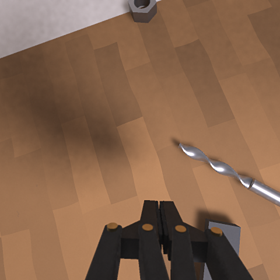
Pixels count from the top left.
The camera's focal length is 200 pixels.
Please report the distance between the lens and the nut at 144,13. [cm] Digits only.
20.1
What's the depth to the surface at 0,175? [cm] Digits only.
19.7
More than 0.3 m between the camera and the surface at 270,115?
Nope
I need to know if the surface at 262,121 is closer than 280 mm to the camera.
Yep
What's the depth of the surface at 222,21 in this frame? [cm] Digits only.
20.6
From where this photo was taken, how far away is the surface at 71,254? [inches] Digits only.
7.0
